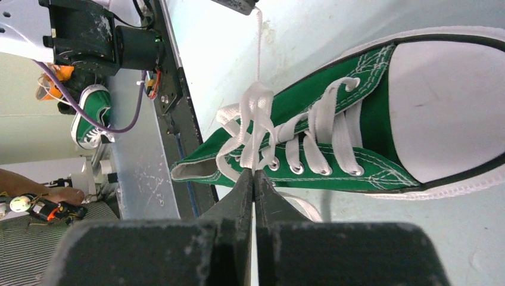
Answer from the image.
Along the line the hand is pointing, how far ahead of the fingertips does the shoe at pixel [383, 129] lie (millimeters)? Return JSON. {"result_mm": 5}
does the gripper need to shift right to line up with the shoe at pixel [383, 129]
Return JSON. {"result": true}
